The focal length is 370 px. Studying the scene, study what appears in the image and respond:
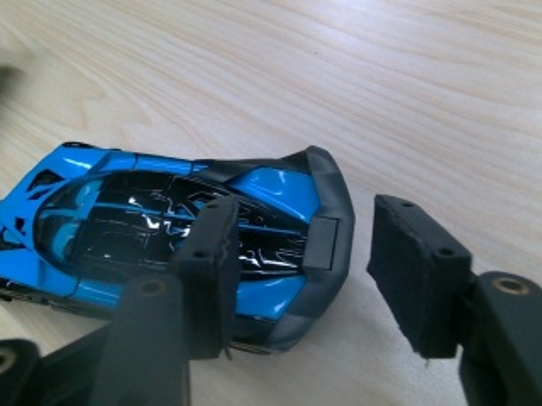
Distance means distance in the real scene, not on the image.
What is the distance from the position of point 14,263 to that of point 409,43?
0.208m

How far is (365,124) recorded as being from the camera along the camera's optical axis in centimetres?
17.3

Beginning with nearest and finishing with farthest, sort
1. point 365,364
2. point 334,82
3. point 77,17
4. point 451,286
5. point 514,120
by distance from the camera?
point 451,286, point 365,364, point 514,120, point 334,82, point 77,17

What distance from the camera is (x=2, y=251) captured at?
0.138 meters

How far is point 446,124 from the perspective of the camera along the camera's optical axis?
0.166 meters

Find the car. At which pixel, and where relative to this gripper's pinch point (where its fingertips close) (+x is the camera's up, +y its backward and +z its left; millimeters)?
(85, 210), offset (4, -24, 78)

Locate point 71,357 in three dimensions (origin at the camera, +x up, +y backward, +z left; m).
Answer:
(-0.026, -0.061, 0.033)

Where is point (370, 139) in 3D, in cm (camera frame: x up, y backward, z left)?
(2.9, -16.8, -4.5)

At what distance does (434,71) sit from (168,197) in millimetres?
144

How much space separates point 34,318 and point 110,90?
5.04 inches

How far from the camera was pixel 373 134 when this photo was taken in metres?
0.169

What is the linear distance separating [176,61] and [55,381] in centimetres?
19.3

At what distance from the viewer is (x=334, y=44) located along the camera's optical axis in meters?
0.203

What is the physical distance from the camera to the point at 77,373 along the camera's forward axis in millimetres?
61

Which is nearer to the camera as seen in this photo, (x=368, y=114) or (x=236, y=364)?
(x=236, y=364)

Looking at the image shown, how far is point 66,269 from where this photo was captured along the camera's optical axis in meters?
0.128

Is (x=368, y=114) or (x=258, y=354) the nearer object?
(x=258, y=354)

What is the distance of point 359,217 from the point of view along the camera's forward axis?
15.0cm
